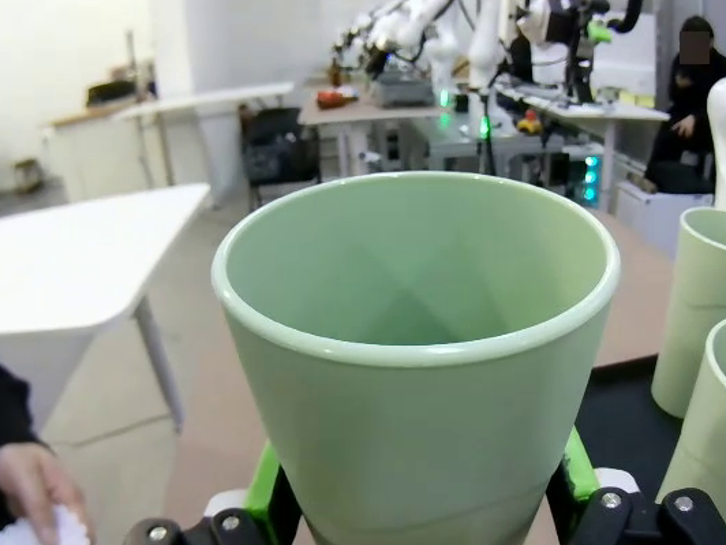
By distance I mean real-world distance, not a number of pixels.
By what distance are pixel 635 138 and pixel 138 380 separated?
419.2 centimetres

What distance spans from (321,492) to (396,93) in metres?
1.950

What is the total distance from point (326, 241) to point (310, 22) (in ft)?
16.174

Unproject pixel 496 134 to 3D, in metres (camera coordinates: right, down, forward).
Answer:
(0.530, -0.553, 1.894)

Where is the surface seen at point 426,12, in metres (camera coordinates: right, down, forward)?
(0.244, -1.028, 1.780)

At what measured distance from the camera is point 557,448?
0.088 m

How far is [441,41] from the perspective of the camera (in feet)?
7.923

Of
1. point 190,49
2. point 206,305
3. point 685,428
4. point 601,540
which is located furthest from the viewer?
point 190,49

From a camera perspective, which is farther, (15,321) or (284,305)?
(15,321)

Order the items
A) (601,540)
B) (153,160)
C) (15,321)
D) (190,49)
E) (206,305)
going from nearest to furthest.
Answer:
(601,540) → (15,321) → (206,305) → (190,49) → (153,160)

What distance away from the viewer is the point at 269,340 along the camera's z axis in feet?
0.231

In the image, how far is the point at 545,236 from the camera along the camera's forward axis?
11.0 centimetres

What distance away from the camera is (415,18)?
1807 millimetres

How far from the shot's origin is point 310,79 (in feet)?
15.208

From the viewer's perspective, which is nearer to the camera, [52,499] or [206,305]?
[52,499]

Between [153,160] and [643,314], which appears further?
[153,160]

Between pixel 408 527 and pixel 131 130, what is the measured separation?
399.5cm

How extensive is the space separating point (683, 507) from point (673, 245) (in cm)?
230.5

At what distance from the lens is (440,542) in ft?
0.292

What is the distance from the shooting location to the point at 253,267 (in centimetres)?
10.7

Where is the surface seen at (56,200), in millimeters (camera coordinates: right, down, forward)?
(-2886, -674, 4036)

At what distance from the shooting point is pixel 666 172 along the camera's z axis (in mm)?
1950

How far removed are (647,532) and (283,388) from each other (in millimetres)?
79
